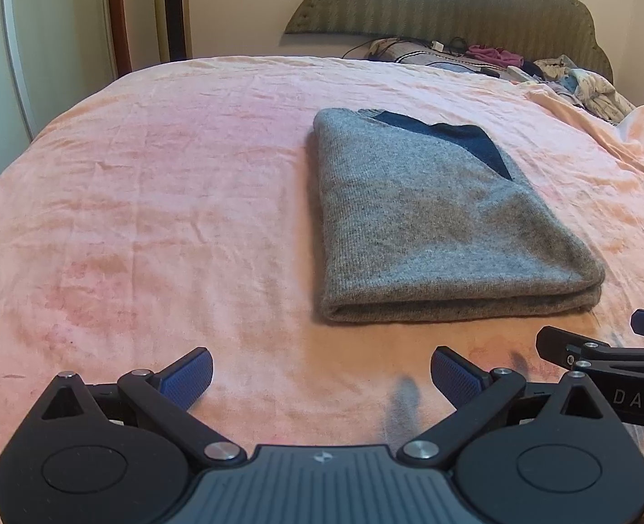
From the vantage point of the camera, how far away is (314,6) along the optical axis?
44.62 inches

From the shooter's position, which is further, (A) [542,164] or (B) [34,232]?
(A) [542,164]

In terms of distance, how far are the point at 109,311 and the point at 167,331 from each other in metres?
0.045

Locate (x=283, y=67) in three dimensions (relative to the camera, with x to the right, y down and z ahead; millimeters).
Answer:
(-78, -391, 601)

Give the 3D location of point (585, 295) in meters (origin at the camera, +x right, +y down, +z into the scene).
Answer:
(0.181, 0.022, 0.180)

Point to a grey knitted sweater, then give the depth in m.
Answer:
[436, 226], 0.206 m

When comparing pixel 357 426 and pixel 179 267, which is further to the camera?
pixel 179 267

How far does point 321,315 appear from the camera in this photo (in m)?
0.185

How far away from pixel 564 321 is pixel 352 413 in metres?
0.159

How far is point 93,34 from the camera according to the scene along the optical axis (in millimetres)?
893

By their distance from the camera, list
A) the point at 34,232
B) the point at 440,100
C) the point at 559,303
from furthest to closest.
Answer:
the point at 440,100 > the point at 34,232 > the point at 559,303

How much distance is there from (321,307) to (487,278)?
0.307 feet

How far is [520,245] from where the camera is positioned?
20.5 centimetres

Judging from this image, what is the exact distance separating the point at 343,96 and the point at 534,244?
381 mm

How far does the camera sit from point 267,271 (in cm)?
20.7

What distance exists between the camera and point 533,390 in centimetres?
8.2

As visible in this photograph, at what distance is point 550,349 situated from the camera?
0.139m

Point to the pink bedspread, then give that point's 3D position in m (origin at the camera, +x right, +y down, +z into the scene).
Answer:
(146, 203), at (-0.147, -0.049, 0.256)

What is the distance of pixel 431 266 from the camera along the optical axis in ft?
0.589
